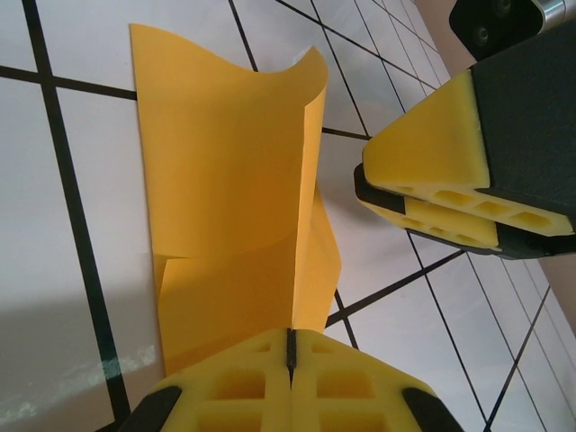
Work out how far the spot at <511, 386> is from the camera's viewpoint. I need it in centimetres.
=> 26.8 cm
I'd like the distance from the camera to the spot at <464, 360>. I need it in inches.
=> 9.0 in
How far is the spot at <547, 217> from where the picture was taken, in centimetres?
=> 10.2 cm
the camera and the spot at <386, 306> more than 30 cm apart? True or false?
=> False
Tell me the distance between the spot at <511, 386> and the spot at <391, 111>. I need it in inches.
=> 9.4 in
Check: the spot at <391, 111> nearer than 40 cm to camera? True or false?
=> True
